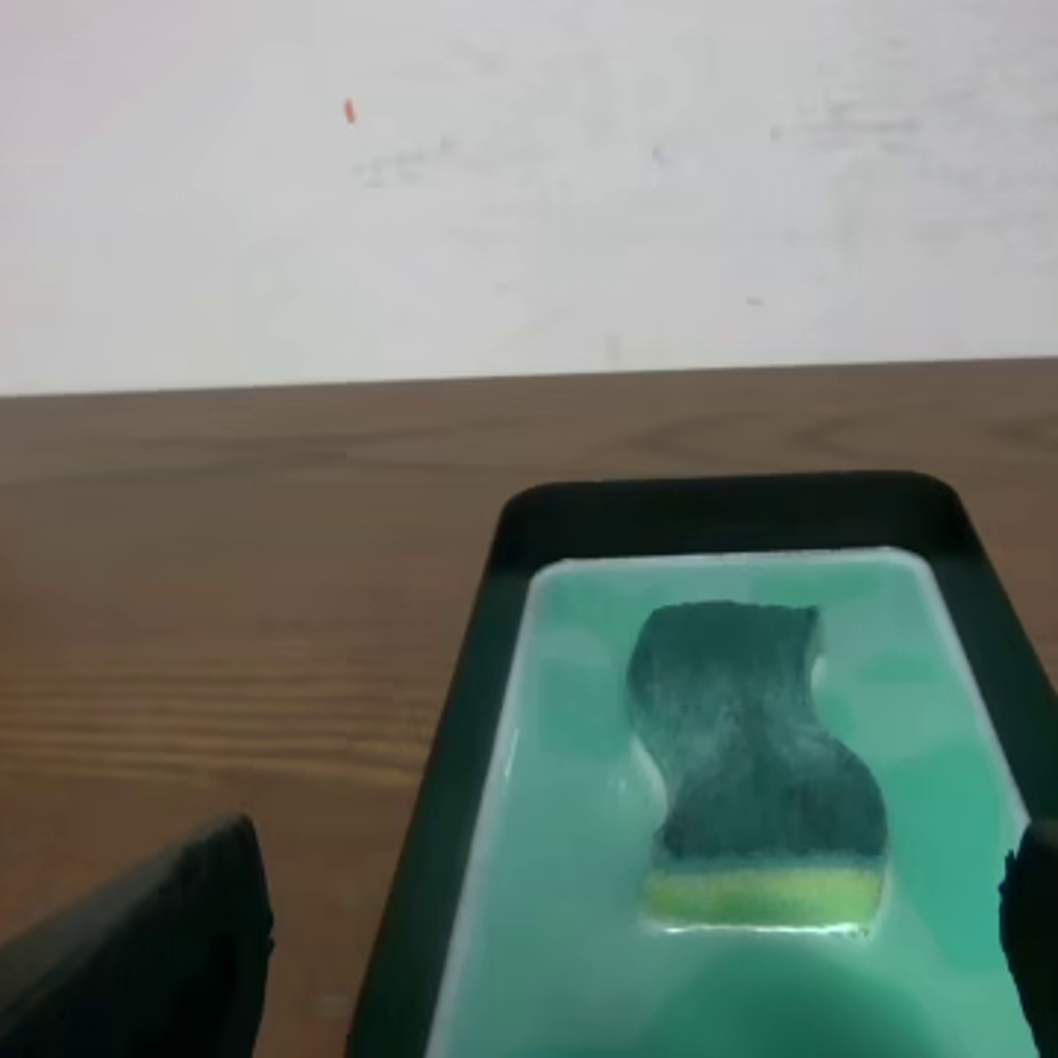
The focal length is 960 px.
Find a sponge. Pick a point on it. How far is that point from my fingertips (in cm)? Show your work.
Where the fingertips would meet: at (627, 868), depth ≈ 9.5 cm
Sponge: at (777, 833), depth ≈ 29.3 cm
Forward = object depth - fingertip depth = 29.3 - 9.5 = 19.8 cm
Right of the fingertips ≈ 4.4 cm
Down from the fingertips ≈ 5.9 cm
Straight-line distance = sqrt(forward^2 + right^2 + down^2) = sqrt(19.8^2 + 4.4^2 + 5.9^2) = 21.1 cm
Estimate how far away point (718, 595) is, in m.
0.40
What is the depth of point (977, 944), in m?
0.26
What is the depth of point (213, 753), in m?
0.34
